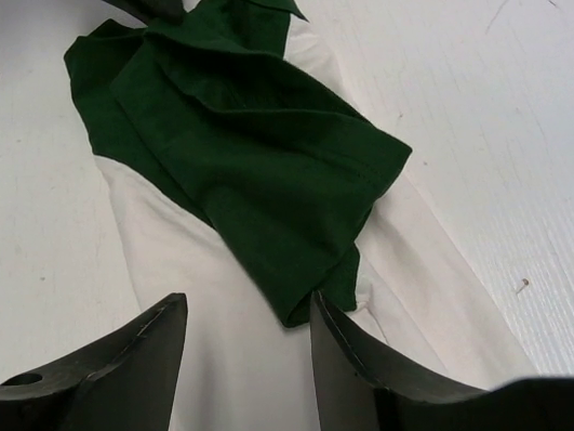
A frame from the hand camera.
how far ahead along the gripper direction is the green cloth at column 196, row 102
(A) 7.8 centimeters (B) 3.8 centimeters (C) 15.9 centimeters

(C) 15.9 centimeters

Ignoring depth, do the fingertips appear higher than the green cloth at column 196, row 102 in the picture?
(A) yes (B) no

(B) no

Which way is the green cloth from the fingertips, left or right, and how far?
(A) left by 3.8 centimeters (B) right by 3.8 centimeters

(A) left by 3.8 centimeters

